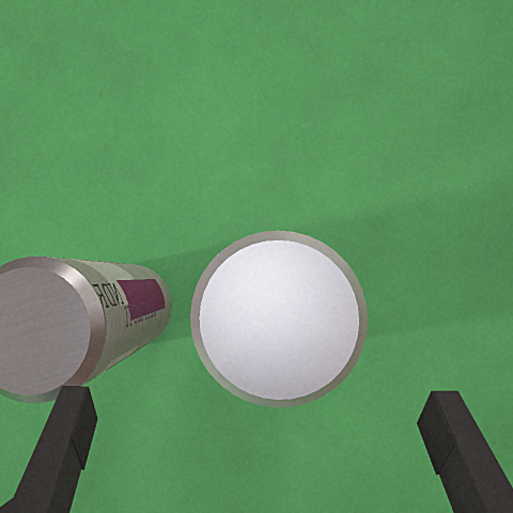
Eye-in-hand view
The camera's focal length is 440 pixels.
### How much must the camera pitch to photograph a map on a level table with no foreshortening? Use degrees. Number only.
2

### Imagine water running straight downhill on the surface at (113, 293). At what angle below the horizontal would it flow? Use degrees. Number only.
90

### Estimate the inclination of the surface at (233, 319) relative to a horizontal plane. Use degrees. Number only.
0

